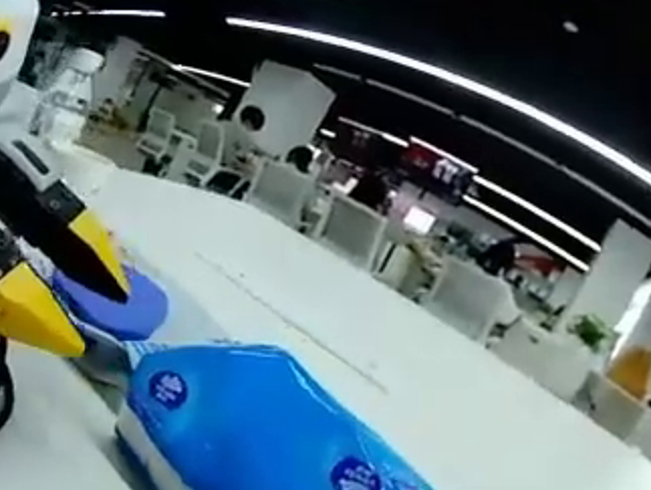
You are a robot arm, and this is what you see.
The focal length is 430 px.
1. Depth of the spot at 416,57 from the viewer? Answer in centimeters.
Estimated at 426.5cm.
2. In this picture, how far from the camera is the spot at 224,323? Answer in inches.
Around 14.8in.
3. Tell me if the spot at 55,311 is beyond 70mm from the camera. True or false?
True.
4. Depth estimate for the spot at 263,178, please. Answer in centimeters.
About 384.0cm from the camera.
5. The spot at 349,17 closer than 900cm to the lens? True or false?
True.
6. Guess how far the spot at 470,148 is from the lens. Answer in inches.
The spot at 470,148 sits about 190.8in away.
